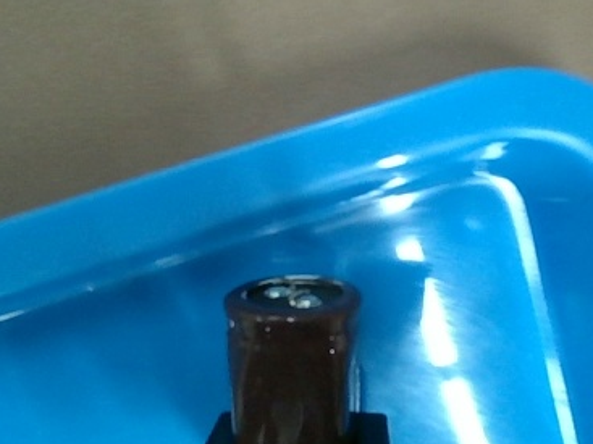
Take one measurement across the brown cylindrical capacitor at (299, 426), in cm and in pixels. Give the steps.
Real span ≈ 2.4 cm
Opposite edges: (233, 426), (348, 426)
Span in the image = 348 - 233 = 115 px
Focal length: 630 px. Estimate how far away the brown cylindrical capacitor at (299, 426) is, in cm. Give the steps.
Depth = focal length · real span / span in the image = 630 · 2.4 / 115 = 13.1 cm
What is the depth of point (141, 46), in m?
0.14
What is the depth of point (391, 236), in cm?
15.4
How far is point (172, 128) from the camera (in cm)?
14.7
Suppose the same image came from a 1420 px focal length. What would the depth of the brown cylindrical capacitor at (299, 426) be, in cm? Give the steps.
Depth = focal length · real span / span in the image = 1420 · 2.4 / 115 = 29.6 cm
